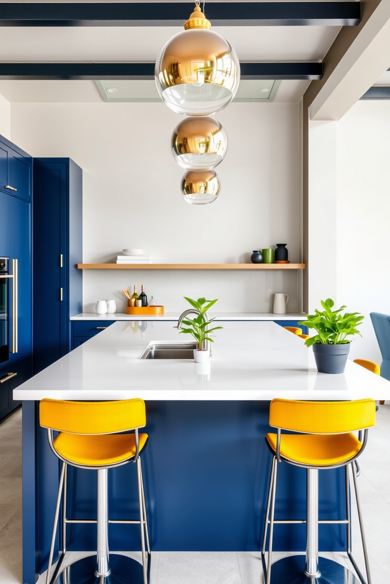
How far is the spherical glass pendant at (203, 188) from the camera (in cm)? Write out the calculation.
Edge pixels: (180, 187), (220, 187)
Physical span ~ 26.1 cm
Span in the image = 220 - 180 = 40 px
Focal length ~ 440 px
Depth = focal length * physical span / span in the image = 440 * 26.1 / 40 = 287.1 cm
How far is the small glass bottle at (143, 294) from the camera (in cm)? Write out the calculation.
Edge pixels: (141, 285), (147, 306)
Physical span ~ 25.1 cm
Span in the image = sqrt((147 - 141)**2 + (306 - 285)**2) = 22 px
Depth = focal length * physical span / span in the image = 440 * 25.1 / 22 = 502.0 cm
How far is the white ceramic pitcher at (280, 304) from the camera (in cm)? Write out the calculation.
Edge pixels: (280, 293), (280, 314)
Physical span ~ 23.8 cm
Span in the image = 314 - 293 = 21 px
Depth = focal length * physical span / span in the image = 440 * 23.8 / 21 = 498.7 cm
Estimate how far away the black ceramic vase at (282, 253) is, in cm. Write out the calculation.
Edge pixels: (281, 243), (281, 263)
Physical span ~ 22.3 cm
Span in the image = 263 - 243 = 20 px
Depth = focal length * physical span / span in the image = 440 * 22.3 / 20 = 490.6 cm
